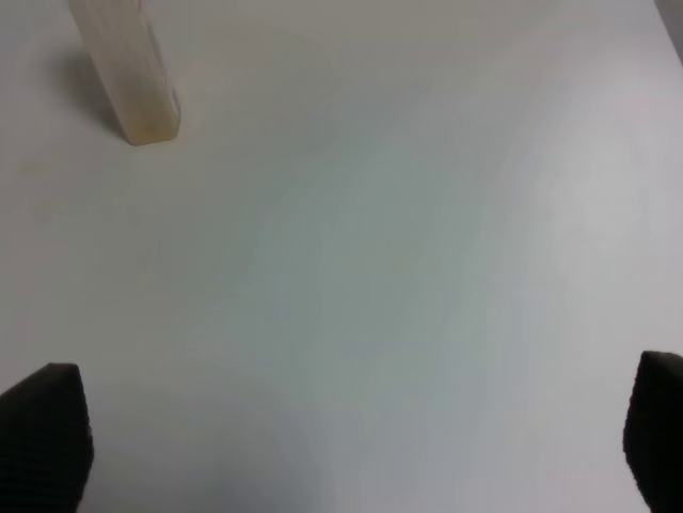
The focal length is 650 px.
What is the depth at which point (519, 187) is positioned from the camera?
1.526 ft

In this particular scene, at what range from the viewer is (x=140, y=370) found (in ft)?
1.23

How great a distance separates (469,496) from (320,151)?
10.16 inches

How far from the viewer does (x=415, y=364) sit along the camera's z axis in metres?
0.38

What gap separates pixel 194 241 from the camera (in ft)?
1.41

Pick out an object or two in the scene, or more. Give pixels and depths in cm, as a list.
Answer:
- bottle (133, 75): 41.9 cm

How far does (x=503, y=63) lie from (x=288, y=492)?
382 millimetres

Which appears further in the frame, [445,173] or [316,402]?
[445,173]

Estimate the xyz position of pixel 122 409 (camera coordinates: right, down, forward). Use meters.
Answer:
(-0.123, 0.084, 0.363)

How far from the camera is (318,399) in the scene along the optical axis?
36.9 cm

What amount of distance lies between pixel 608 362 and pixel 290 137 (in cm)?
26.7

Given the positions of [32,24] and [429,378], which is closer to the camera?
[429,378]

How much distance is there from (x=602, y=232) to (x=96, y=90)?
38.8 cm

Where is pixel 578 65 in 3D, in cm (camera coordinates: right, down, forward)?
(19.4, -15.8, 54.3)

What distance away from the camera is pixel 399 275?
419 mm

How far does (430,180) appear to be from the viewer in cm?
46.6

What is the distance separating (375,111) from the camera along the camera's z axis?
0.50 meters
